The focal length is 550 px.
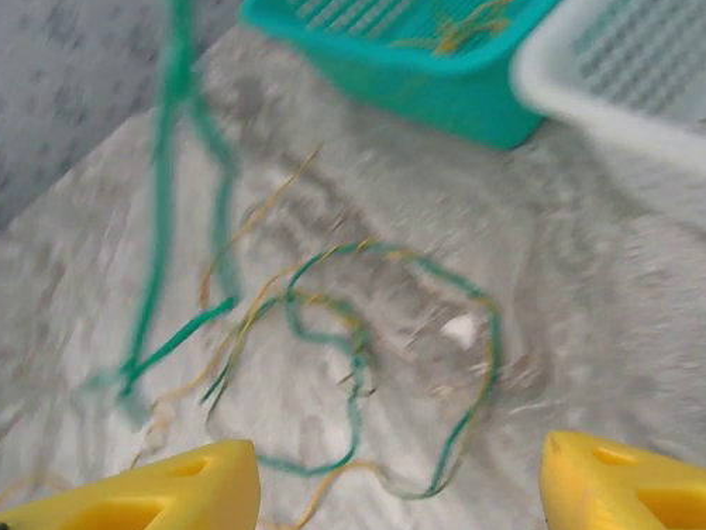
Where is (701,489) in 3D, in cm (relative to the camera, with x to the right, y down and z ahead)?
(4.5, 2.9, 6.8)

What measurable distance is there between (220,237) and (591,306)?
0.957 feet

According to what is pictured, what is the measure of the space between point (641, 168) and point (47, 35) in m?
0.652

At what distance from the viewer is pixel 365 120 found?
45.7 centimetres

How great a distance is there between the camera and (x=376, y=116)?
45.3 centimetres

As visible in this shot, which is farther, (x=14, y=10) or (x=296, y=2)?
(x=14, y=10)

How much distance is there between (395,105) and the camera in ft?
1.344

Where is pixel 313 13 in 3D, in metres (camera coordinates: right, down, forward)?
(-0.033, -0.210, 0.457)

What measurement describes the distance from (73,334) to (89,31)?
39.1 centimetres

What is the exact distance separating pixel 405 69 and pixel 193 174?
29.0cm

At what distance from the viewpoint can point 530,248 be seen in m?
0.316

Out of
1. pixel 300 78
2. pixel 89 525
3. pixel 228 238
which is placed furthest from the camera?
pixel 300 78

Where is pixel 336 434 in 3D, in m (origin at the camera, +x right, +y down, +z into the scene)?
(-0.009, 0.093, 0.306)

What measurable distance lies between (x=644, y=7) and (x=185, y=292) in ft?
1.178

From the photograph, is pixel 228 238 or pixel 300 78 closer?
pixel 228 238

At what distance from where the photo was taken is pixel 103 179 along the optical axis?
0.598m

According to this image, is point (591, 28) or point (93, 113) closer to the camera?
point (591, 28)

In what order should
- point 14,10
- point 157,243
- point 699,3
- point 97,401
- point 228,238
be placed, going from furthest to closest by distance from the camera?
1. point 14,10
2. point 157,243
3. point 228,238
4. point 97,401
5. point 699,3

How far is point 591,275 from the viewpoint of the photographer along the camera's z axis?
0.951 feet

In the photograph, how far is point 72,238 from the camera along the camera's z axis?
1.821 feet

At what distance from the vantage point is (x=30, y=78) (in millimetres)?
642

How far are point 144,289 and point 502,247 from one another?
0.956 feet

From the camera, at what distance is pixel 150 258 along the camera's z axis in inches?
18.82
